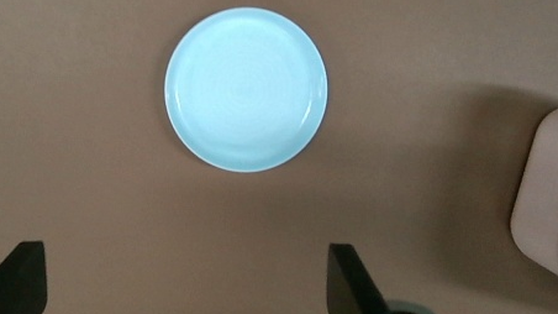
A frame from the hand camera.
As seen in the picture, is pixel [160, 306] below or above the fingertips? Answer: below
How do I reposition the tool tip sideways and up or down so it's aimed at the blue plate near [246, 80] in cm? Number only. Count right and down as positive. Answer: [+4.4, -3.7]
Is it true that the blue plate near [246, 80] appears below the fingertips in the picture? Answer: no
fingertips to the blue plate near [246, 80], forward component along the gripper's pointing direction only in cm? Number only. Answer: 39.7
